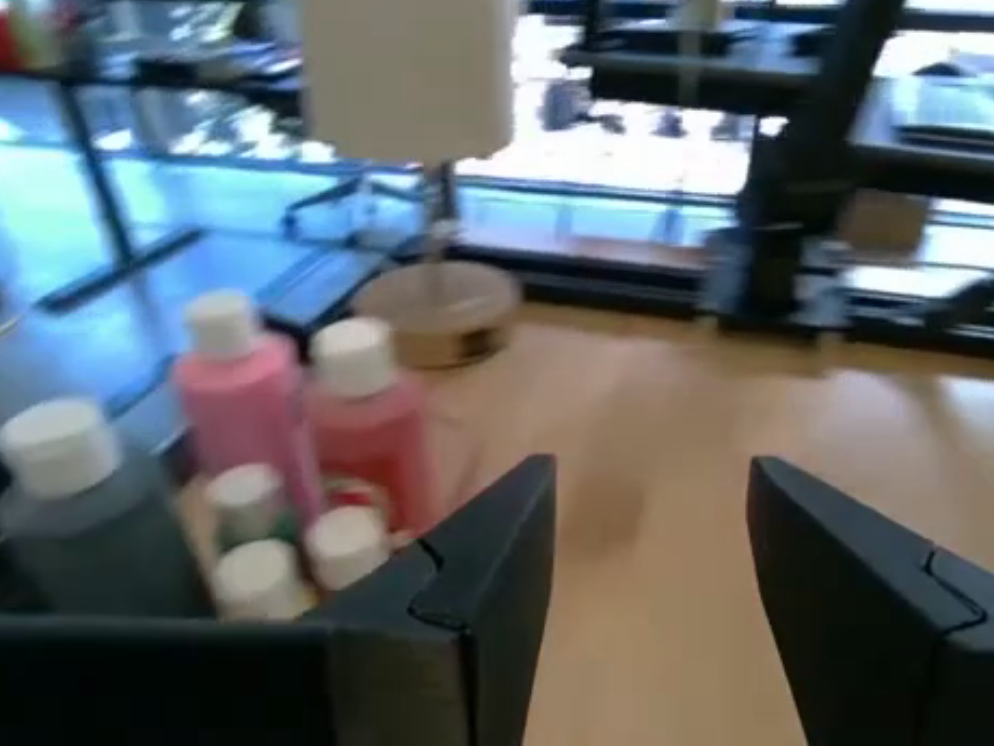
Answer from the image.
Query: If the wrist camera were remounted upside down, on which side of the dark grey bottle seen at [87, 522] would the gripper show up in its photos, left or right?
Result: Left
Query: A speaker who always confuses left and right asks for 'the left one' of the pink bottle seen at [366, 396] and the dark grey bottle seen at [87, 522] in this picture. Which do they actually want, the dark grey bottle seen at [87, 522] or the pink bottle seen at [366, 396]?
Result: The pink bottle
